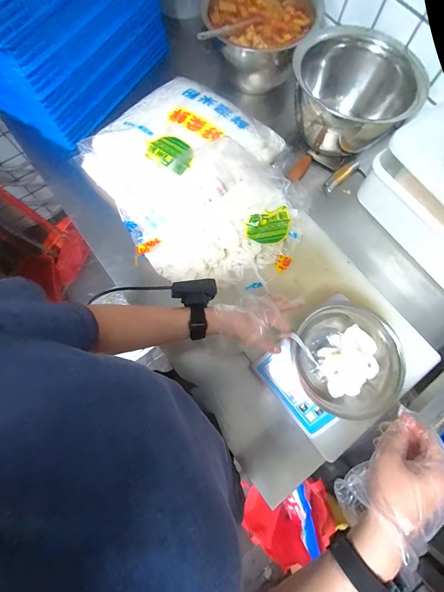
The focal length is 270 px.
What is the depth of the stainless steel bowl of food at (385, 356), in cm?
47.1
